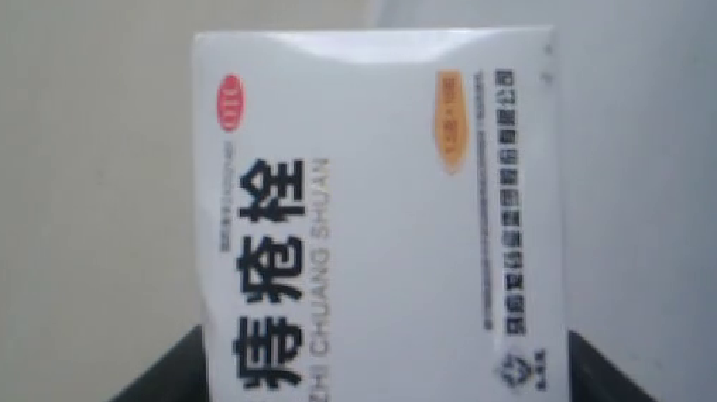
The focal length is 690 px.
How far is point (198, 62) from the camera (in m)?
0.097
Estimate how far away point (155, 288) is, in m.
0.312
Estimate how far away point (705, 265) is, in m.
0.208
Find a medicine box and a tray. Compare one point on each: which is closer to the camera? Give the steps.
Medicine box: pixel (383, 311), depth ~ 9.3 cm
Tray: pixel (700, 168), depth ~ 21.2 cm
Comparison: 9.3 < 21.2
Answer: medicine box
